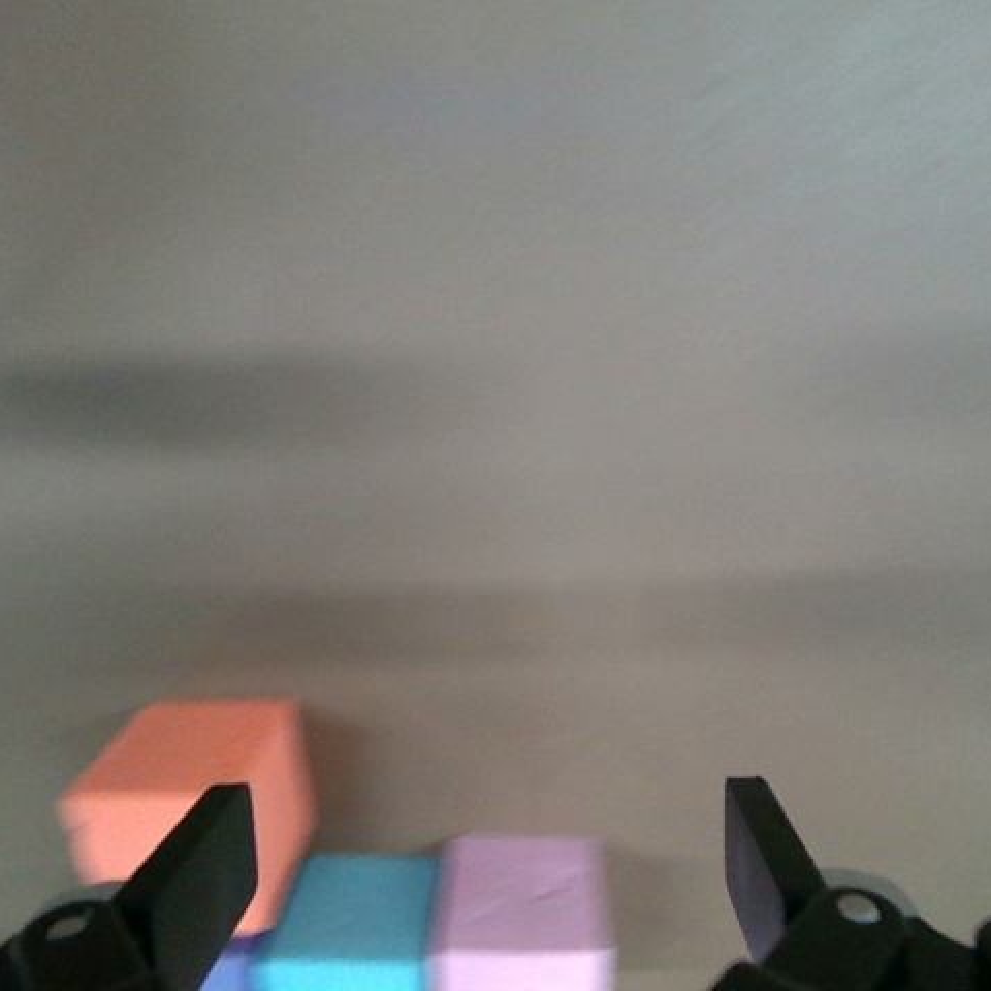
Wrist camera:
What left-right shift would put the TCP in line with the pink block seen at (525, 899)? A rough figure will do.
Right: 4 mm.
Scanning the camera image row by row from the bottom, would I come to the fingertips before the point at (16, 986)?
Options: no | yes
no
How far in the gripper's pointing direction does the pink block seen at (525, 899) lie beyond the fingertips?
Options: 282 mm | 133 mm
133 mm
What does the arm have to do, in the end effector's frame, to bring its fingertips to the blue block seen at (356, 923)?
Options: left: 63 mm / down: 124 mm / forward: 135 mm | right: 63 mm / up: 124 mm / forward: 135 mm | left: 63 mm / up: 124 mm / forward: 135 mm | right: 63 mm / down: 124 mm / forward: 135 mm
left: 63 mm / down: 124 mm / forward: 135 mm
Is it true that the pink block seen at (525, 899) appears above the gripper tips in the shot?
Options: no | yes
no
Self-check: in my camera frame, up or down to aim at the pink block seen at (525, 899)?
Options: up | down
down
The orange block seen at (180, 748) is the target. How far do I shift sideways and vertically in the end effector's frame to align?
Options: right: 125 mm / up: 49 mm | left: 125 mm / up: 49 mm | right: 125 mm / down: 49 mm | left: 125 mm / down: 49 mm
left: 125 mm / down: 49 mm
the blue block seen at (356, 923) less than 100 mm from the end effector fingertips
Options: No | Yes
No
